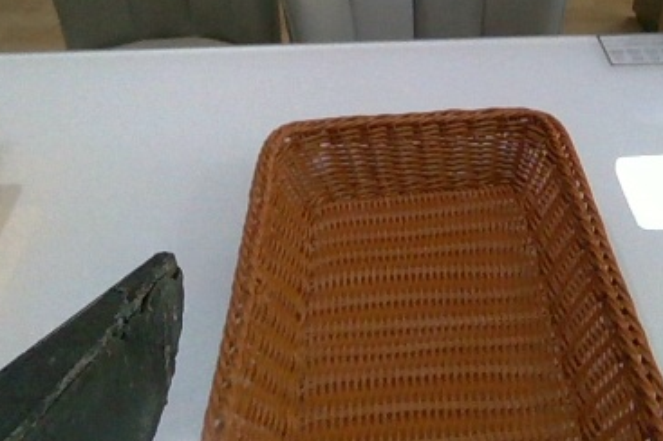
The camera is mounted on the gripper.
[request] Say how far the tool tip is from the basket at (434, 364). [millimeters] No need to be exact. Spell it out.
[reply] three hundred ninety-six millimetres
